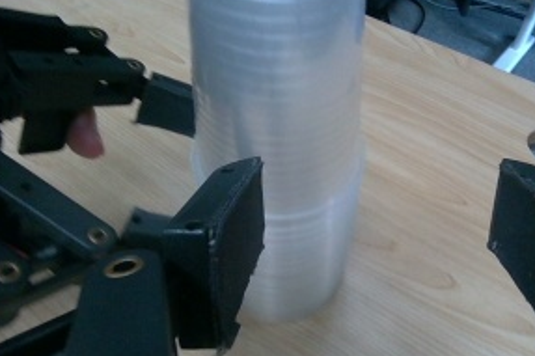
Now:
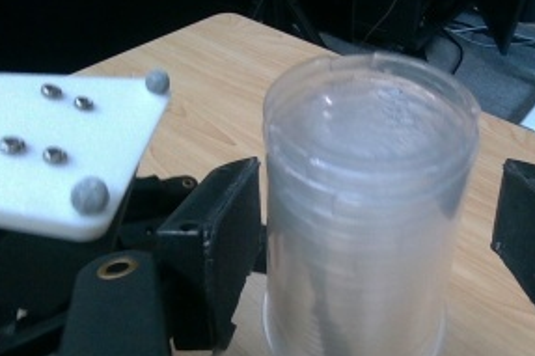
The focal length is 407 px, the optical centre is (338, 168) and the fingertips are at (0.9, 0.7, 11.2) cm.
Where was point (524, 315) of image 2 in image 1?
[455, 207]
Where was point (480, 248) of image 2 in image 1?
[421, 154]
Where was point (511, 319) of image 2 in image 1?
[443, 209]
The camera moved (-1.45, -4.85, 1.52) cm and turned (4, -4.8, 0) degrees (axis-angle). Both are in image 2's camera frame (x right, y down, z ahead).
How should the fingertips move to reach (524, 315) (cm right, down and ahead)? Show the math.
In image 1: (455, 207)
Lens distortion: small
Without the rotation = (455, 207) rotated by (-4, 4.8, 0) degrees = (494, 237)
Disparity in y = 237 − 315 = -78 px
Pixels from centre = 237 − 168 = 69 px
Depth = (focal length × move down − pixels from centre × move ahead) / disparity = (407 × (-4.85) − 69 × 1.52) / (-78) = (-1973.95 − 104.88) / (-78) = -2078.83 / (-78) = 26.7 cm
Right of the camera ≈ 12.3 cm
Down from the camera ≈ 9.8 cm
From the fingertips = (right, down, depth) − fingertips = (12.3, 9.8, 26.7) − (0.9, 0.7, 11.2) = (11.4, 9.1, 15.5) cm
Between the fingers? no
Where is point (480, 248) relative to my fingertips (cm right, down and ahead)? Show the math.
In image 1: (421, 154)
Lens distortion: small
Without the rotation = (421, 154) rotated by (-4, 4.8, 0) degrees = (457, 182)
Disparity in y = 182 − 248 = -66 px
Pixels from centre = 182 − 168 = 14 px
Depth = (focal length × move down − pixels from centre × move ahead) / disparity = (407 × (-4.85) − 14 × 1.52) / (-66) = (-1973.95 − 21.28) / (-66) = -1995.23 / (-66) = 30.2 cm
Right of the camera = (x − centre x) × depth / focal length = (480 − 338) × 30.2 / 407 = 10.5 cm
Down from the camera = (y − centre y) × depth / focal length = (248 − 168) × 30.2 / 407 = 5.9 cm
From the fingertips = (right, down, depth) − fingertips = (10.5, 5.9, 30.2) − (0.9, 0.7, 11.2) = (9.6, 5.2, 19.0) cm
Between the fingers? no
